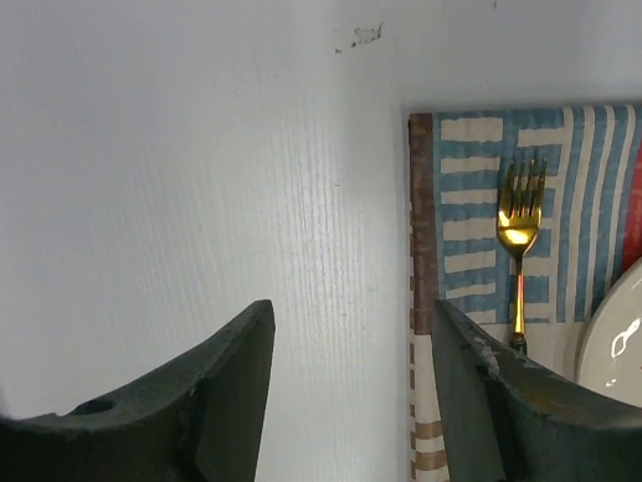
Which sits further from the lens, pixel column 314, row 424 or pixel column 461, row 78?
pixel column 314, row 424
If I'm looking through this camera, how far away is pixel column 65, row 112?
approx. 285 millimetres
Report the depth value at pixel column 87, row 300.
approx. 321 millimetres
What is the distance between pixel column 87, row 300 and pixel column 438, row 91, measured point to point?
approx. 252 millimetres
For this image, is pixel column 323, row 189 less than 500 millimetres away from the camera? True or false?
true
How far back from the lens is pixel column 390, row 224?
approx. 280 millimetres
Distance of pixel column 438, row 91 from camera < 500 millimetres? True or false?
true
